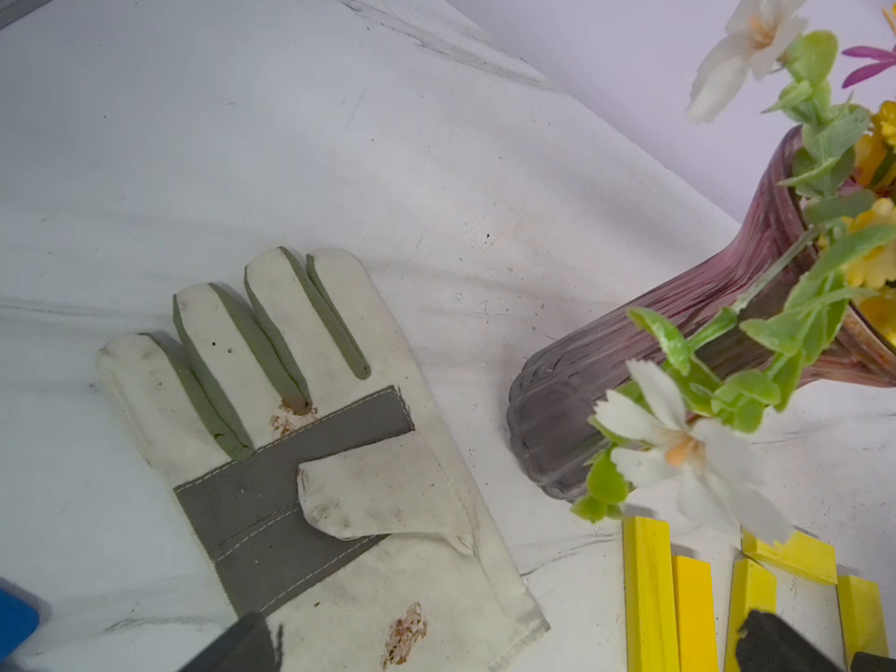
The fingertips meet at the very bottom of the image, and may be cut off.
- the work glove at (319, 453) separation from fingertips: 20 cm
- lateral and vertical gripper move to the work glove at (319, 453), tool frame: 11 cm left, then 7 cm down
